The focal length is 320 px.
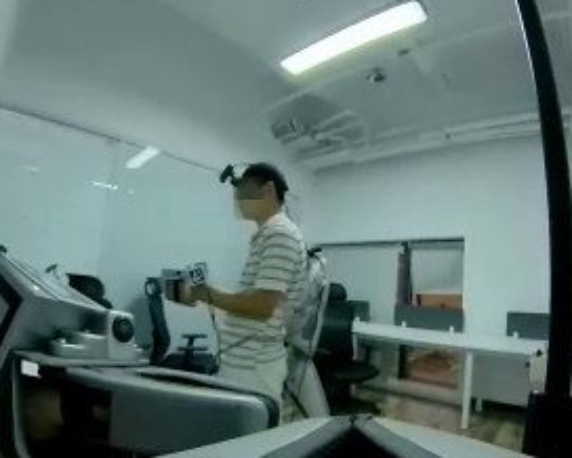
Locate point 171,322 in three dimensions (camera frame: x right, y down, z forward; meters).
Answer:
(-1.142, 0.891, 3.041)

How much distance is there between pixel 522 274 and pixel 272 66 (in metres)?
3.588

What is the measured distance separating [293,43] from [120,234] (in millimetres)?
2581

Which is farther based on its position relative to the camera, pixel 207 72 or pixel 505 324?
pixel 207 72

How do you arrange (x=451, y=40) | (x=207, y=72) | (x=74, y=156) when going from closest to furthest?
(x=451, y=40) < (x=74, y=156) < (x=207, y=72)

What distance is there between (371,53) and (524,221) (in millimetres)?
2320

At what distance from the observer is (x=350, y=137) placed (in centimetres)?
404.8

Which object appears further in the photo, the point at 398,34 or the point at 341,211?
the point at 341,211

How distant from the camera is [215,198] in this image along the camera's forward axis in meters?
3.544

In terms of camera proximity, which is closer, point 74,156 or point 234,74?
point 74,156

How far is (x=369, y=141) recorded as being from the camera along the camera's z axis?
12.294 ft

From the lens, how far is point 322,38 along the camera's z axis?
2136 millimetres

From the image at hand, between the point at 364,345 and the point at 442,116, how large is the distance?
290.6 cm

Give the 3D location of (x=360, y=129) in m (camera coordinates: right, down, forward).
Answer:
(0.925, -1.303, 3.945)

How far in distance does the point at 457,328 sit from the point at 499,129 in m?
2.059

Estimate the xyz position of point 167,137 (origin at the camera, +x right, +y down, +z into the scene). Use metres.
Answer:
(-1.210, -0.921, 3.201)

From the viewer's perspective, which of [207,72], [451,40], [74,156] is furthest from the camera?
[207,72]

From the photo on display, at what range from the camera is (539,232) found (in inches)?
93.47

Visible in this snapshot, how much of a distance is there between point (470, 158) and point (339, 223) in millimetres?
1858

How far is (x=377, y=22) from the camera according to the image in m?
1.864

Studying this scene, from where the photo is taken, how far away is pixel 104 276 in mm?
2701

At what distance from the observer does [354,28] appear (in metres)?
1.965

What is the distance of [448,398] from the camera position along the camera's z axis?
2.731 m
